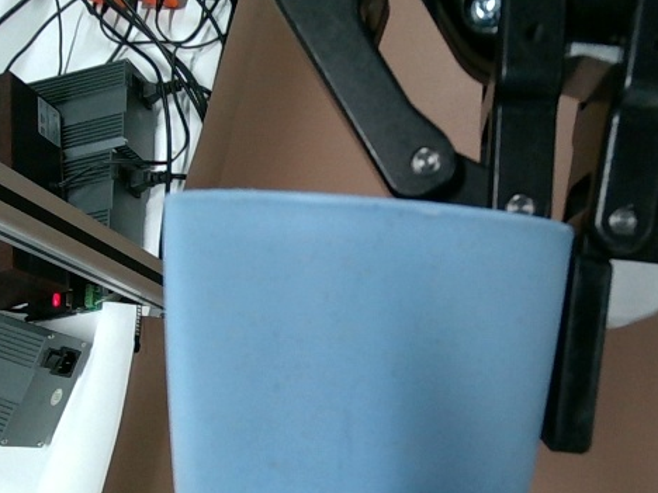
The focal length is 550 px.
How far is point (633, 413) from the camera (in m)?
0.470
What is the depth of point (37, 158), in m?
0.557
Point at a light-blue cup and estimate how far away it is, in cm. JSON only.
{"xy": [362, 342], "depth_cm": 7.3}
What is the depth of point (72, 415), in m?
0.568
